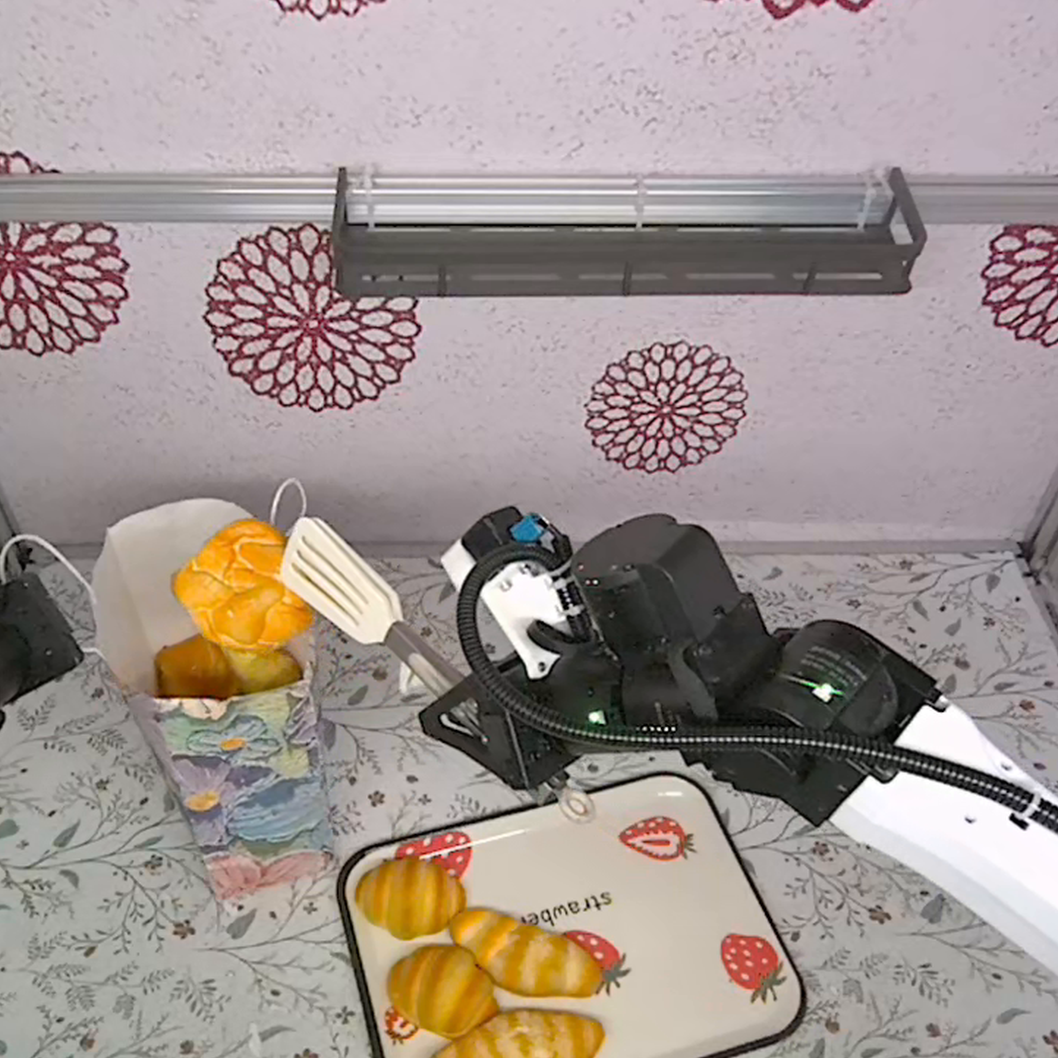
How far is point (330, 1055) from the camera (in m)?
0.88
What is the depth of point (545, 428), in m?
1.17
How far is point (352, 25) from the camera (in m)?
0.85
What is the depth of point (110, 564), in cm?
89.3
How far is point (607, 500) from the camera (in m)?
1.24
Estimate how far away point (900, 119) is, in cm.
91.1
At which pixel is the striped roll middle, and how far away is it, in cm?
(545, 962), 89.7 cm
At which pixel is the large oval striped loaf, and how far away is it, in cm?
(516, 1057), 83.2 cm
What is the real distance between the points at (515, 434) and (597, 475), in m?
0.11
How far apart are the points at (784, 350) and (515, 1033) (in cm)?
70.7
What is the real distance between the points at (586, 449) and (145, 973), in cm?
69.0
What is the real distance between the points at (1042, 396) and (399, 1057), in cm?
91.8
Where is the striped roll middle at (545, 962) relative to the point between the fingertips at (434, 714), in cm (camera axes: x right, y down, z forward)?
8.2, 21.5, 21.5
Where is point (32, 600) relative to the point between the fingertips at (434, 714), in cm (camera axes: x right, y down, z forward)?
-25.2, -7.2, 0.2
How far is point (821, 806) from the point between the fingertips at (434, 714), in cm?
26.5
